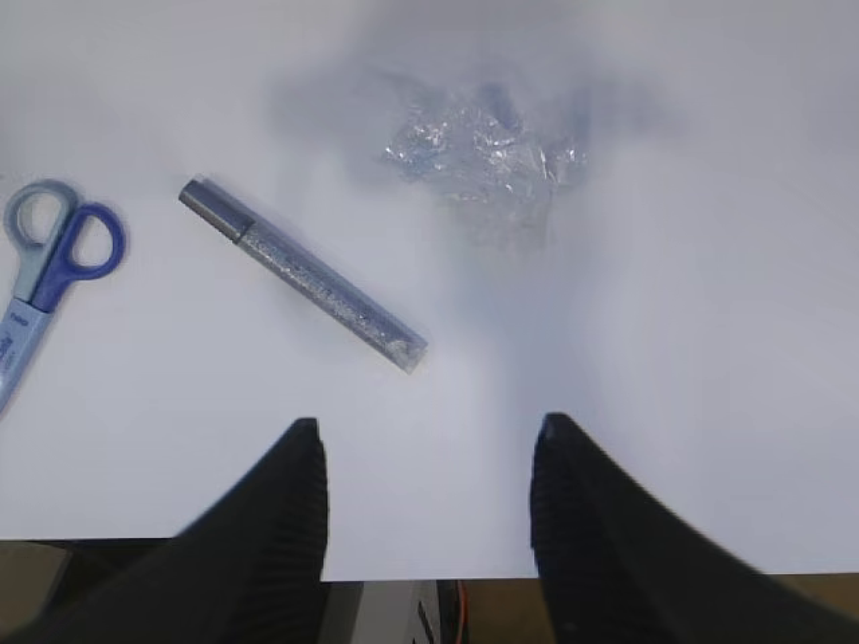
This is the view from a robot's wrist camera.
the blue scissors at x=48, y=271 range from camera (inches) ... 11.9
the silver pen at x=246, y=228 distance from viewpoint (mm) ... 294
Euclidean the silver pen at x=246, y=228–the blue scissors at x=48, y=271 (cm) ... 9.5
